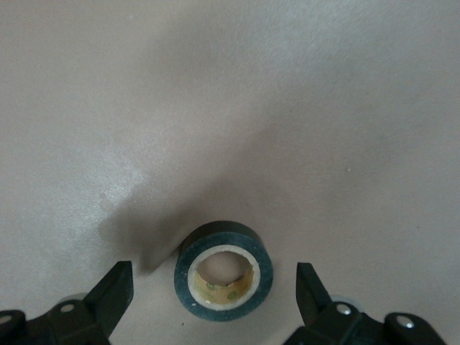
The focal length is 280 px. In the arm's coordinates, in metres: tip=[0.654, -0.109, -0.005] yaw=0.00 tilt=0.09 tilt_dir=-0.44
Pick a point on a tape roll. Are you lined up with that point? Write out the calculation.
Tape roll: at (223, 271)
Spot straight below the gripper: (214, 280)
Offset right in the image ~ 0.005 m
Offset up in the image ~ 0.006 m
Image right, in the arm's axes = (cos(yaw), sin(yaw)) = (cos(0.00), sin(0.00)) = (1.000, 0.000)
Image up, in the arm's axes = (-sin(yaw), cos(yaw)) = (0.000, 1.000)
Move = offset right * image right + offset up * image up = 0.005 * (1.000, 0.000) + 0.006 * (0.000, 1.000) = (0.005, 0.006) m
Target = tip + move = (0.654, -0.109) + (0.005, 0.006) = (0.659, -0.103) m
Length of the move = sqrt(0.005**2 + 0.006**2) = 0.008 m
Lined up (within 0.02 m)? 0.008 < 0.02, so yes
